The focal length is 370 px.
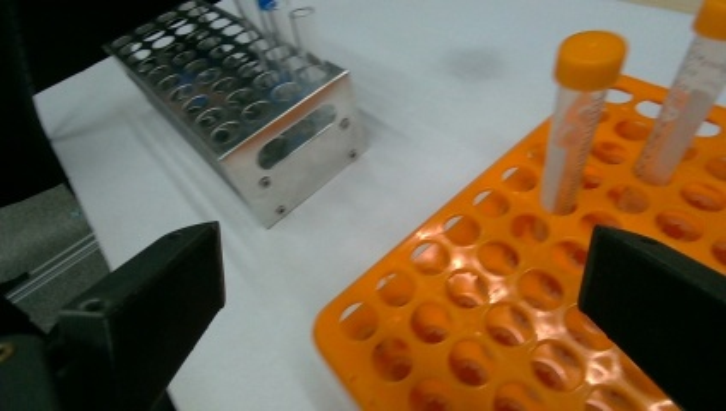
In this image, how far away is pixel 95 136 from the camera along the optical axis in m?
0.389

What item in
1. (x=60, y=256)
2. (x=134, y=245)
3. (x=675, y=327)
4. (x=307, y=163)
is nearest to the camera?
(x=675, y=327)

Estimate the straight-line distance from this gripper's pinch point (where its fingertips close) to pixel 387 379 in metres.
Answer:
0.075

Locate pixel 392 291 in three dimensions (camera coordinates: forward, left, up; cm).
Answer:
(17.4, -1.4, -4.1)

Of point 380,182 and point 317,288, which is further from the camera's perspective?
point 380,182

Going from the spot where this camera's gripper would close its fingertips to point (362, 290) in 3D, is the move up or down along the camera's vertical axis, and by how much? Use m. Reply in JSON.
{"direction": "down", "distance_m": 0.033}

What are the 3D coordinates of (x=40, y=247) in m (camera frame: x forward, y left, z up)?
(1.253, 1.095, -0.143)

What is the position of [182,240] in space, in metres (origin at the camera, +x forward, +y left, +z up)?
(0.079, 0.039, -0.008)

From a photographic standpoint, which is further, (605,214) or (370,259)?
(370,259)

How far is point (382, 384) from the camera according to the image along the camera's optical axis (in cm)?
14.9

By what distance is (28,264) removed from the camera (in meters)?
1.214

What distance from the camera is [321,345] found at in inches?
6.48

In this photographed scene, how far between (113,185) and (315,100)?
223 mm

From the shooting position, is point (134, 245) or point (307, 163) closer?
point (307, 163)

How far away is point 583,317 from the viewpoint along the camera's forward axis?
6.00 inches

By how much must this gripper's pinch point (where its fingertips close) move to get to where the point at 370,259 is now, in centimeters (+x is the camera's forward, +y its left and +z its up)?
(12.8, 0.4, -2.8)

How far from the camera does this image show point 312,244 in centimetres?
25.7

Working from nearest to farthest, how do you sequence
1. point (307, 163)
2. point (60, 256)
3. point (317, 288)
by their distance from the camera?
point (317, 288)
point (307, 163)
point (60, 256)

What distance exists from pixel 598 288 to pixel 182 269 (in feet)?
0.295

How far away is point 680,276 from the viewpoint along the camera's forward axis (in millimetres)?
65

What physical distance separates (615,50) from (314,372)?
0.198 m

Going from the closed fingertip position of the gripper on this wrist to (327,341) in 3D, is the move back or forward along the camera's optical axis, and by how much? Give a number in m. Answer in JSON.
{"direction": "forward", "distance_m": 0.052}

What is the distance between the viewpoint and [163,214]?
30.1cm

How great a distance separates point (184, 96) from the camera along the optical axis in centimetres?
26.3

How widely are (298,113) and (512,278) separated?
15.6cm

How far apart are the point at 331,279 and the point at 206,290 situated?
158 mm

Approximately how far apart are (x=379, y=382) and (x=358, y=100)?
0.257m
